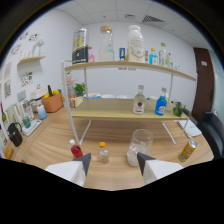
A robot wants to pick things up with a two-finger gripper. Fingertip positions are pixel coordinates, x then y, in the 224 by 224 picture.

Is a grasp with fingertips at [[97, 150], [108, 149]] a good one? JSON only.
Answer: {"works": true}

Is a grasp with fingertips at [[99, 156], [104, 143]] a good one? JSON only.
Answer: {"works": true}

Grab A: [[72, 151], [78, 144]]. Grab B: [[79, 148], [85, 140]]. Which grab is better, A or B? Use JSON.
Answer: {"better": "A", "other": "finger_hits_object"}

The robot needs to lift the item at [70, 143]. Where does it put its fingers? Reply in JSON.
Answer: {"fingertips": [[69, 147], [79, 147]]}

